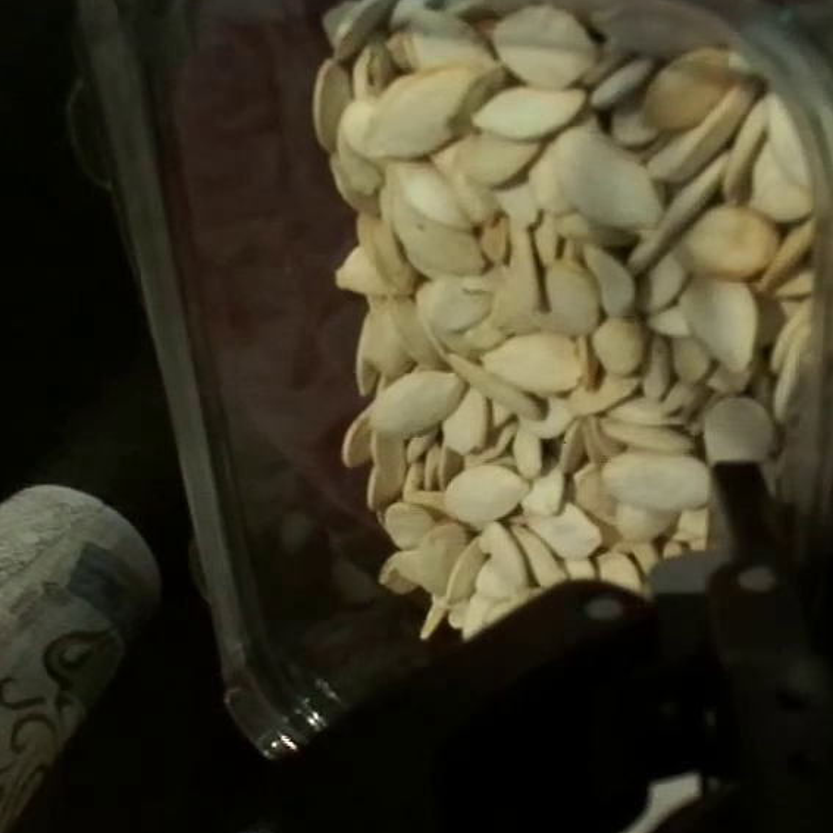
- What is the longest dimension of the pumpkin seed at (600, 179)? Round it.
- about 2 centimetres
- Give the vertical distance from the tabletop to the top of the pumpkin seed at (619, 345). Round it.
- about 9 centimetres
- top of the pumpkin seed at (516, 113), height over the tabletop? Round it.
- about 8 centimetres
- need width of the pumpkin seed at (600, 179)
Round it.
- about 1 centimetre
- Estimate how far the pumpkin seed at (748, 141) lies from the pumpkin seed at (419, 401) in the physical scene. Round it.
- about 8 centimetres
